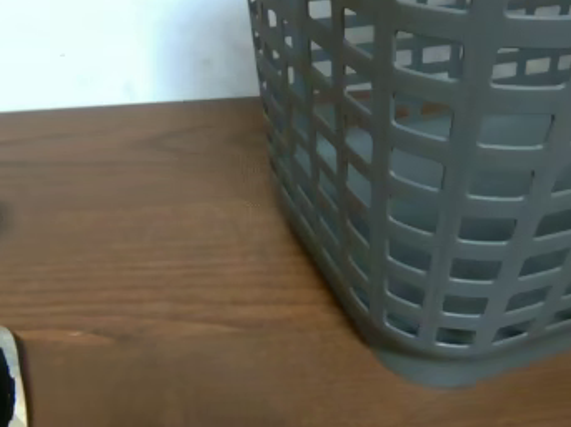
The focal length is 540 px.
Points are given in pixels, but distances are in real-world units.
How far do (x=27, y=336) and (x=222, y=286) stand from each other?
12.2 cm

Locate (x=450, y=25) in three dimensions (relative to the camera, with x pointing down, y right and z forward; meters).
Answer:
(-0.061, 0.053, 0.174)

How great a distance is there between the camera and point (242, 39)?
58.4 centimetres

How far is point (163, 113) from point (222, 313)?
1.025 ft

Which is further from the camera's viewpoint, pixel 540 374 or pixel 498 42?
pixel 540 374

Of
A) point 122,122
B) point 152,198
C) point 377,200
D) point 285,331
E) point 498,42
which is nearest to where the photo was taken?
point 498,42

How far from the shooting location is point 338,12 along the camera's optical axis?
22.0 cm

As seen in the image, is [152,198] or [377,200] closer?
[377,200]

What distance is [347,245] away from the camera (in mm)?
297

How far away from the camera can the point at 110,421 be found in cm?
27.8

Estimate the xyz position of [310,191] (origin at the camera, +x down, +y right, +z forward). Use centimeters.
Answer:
(-1.4, 1.5, 33.3)

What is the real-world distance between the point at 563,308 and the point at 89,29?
504mm

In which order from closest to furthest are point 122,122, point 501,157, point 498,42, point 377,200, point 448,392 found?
point 498,42, point 501,157, point 377,200, point 448,392, point 122,122

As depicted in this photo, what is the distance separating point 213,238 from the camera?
40.3 cm

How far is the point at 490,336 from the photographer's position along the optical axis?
27.5 centimetres

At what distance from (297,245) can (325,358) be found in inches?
4.13

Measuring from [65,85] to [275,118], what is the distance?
1.098 ft

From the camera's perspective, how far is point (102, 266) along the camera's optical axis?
1.235ft

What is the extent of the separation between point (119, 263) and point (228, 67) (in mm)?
303

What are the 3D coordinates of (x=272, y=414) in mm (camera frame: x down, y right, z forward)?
(104, -7, 284)

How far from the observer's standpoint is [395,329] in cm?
29.1

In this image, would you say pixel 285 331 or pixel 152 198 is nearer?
pixel 285 331

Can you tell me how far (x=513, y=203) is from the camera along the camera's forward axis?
21.7 cm
